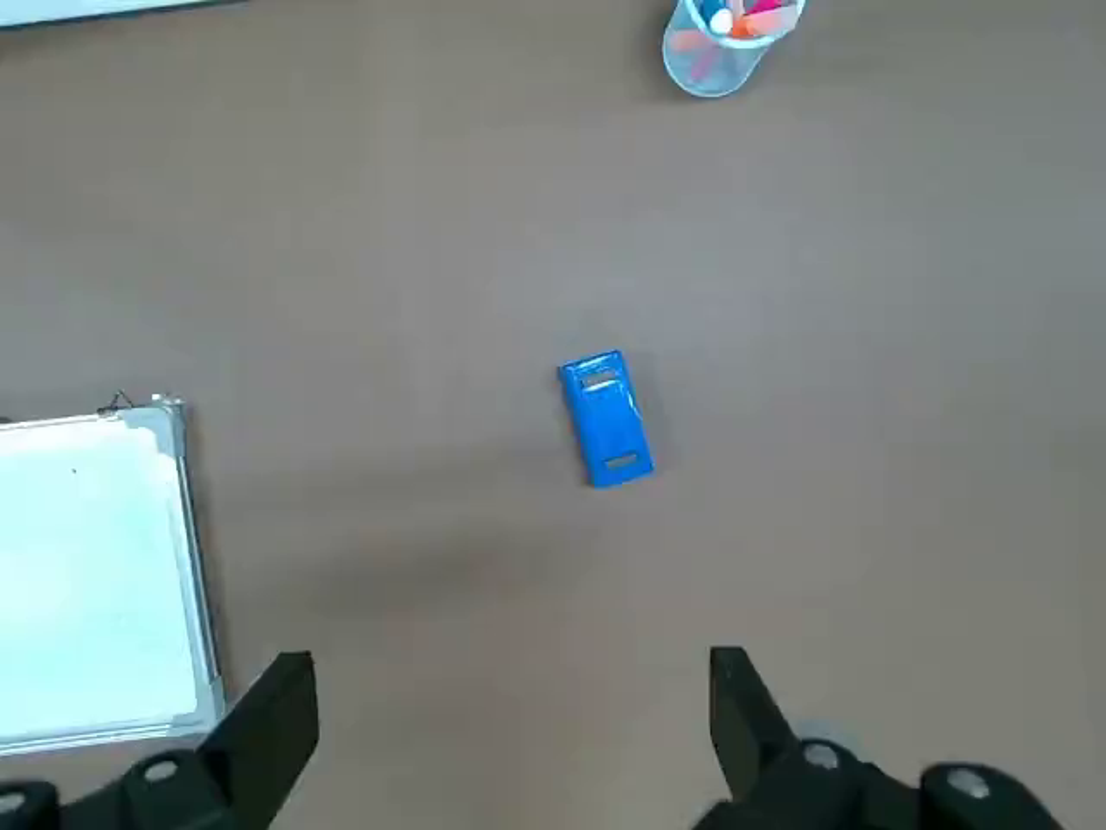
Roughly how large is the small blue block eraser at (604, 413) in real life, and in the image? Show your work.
Actual size ~ 10.8 cm
Endpoints: (588, 356), (624, 481)
Apparent size = sqrt((624 - 588)**2 + (481 - 356)**2) = 130 px
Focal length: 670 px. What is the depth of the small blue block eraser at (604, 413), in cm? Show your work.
Depth = focal length * actual size / apparent size = 670 * 10.8 / 130 = 55.7 cm
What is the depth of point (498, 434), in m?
0.590
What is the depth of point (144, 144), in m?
0.571
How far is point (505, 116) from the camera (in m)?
0.572
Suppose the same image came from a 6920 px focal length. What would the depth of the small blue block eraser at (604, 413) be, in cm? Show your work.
Depth = focal length * actual size / apparent size = 6920 * 10.8 / 130 = 574.9 cm
